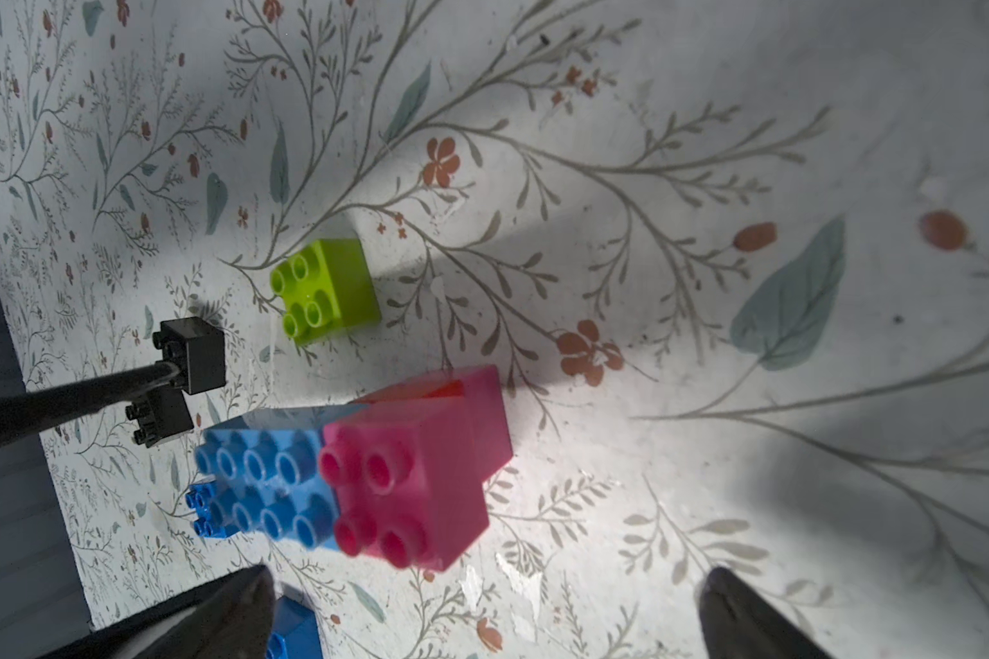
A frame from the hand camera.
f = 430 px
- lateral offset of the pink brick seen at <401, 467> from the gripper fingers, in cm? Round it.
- Looks like 2 centimetres left.
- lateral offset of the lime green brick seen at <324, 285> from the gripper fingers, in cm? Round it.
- Looks like 6 centimetres left.
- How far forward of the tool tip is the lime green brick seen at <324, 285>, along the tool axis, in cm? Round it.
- Around 9 centimetres to go.
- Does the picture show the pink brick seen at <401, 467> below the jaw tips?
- No.
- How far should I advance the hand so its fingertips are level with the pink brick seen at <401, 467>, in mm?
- Roughly 8 millimetres ahead of the tips.
